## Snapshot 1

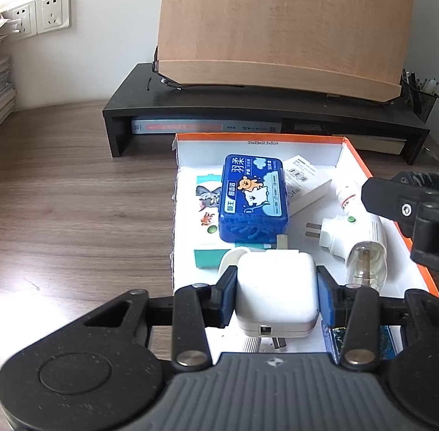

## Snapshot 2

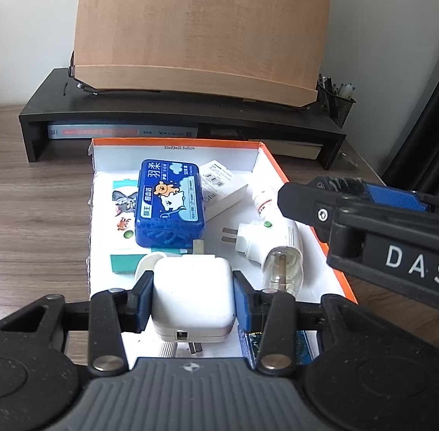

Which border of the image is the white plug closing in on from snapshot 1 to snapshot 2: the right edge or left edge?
Left edge.
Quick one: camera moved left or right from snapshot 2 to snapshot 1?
Left.
